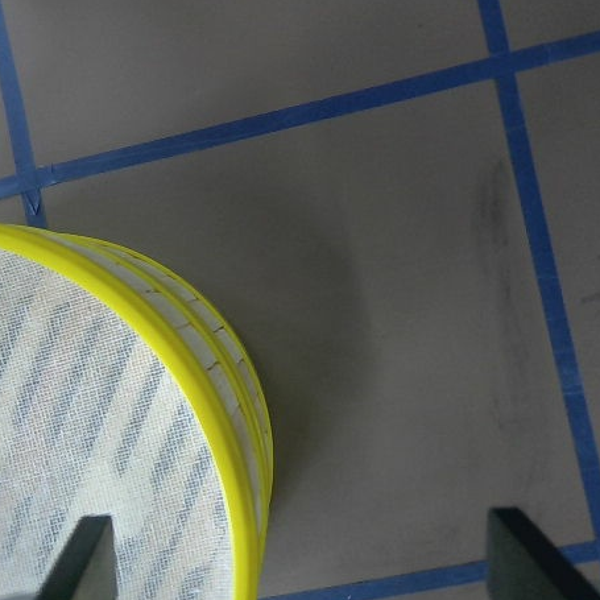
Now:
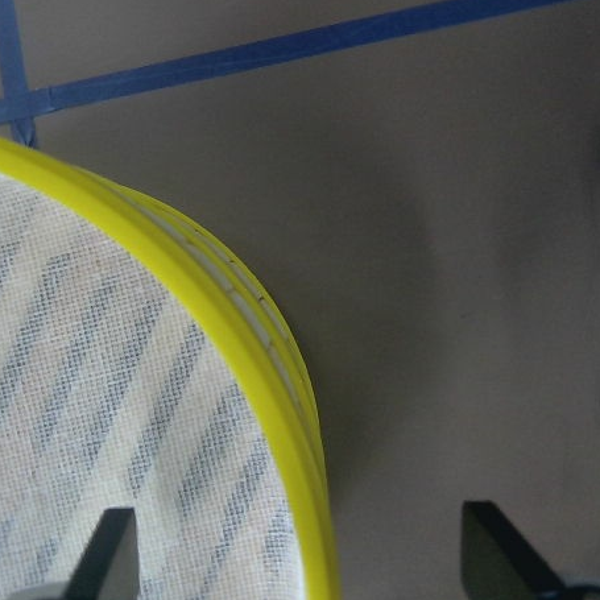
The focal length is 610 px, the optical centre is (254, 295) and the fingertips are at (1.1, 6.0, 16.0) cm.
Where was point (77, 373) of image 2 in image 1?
[76, 388]
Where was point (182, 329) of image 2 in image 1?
[150, 354]
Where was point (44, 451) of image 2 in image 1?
[53, 445]
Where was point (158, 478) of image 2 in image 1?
[137, 462]
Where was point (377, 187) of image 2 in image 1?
[311, 237]
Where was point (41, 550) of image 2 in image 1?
[53, 518]
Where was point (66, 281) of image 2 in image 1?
[67, 322]
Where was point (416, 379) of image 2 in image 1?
[348, 387]
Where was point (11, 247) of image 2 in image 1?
[27, 298]
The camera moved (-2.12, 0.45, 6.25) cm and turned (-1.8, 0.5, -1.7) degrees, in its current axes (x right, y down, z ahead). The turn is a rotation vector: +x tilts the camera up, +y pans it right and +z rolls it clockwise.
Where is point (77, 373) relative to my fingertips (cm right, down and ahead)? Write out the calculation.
Same point in image 1: (76, 388)
Lens distortion: small
With the camera's turn undone = (76, 388) rotated by (1.8, -0.5, 1.7) degrees = (69, 363)
Disparity in y = 363 − 373 = -10 px
Pixels from centre = 363 − 295 = 68 px
Depth = (focal length × move down − pixels from centre × move ahead) ÷ disparity = (610 × 0.45 − 68 × 6.25) ÷ (-10) = (274.5 − 425) ÷ (-10) = -150.5 ÷ (-10) = 15.1 cm
Right of the camera = (x − centre x) × depth ÷ focal length = (77 − 254) × 15.1 ÷ 610 = -4.4 cm
Down from the camera = (y − centre y) × depth ÷ focal length = (373 − 295) × 15.1 ÷ 610 = 1.9 cm
Offset = (right, down, depth) − fingertips = (-4.4, 1.9, 15.1) − (1.1, 6.0, 16.0) = (-5.5, -4.1, -0.9) cm
Would closing now pinch that exact spot? no
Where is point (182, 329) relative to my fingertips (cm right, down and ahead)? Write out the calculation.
Same point in image 1: (150, 354)
Lens distortion: small
With the camera's turn undone = (150, 354) rotated by (1.8, -0.5, 1.7) degrees = (143, 332)
Disparity in x = 143 − 182 = -39 px
Pixels from centre = 143 − 254 = -111 px
Depth = (focal length × move right − pixels from centre × move ahead) ÷ disparity = (610 × (-2.12) − (-111) × 6.25) ÷ (-39) = (-1293.2 − (-693.75)) ÷ (-39) = -599.45 ÷ (-39) = 15.4 cm
Right of the camera = (x − centre x) × depth ÷ focal length = (182 − 254) × 15.4 ÷ 610 = -1.8 cm
Down from the camera = (y − centre y) × depth ÷ focal length = (329 − 295) × 15.4 ÷ 610 = 0.9 cm
Offset = (right, down, depth) − fingertips = (-1.8, 0.9, 15.4) − (1.1, 6.0, 16.0) = (-2.9, -5.1, -0.6) cm
Would closing now pinch that exact spot? no
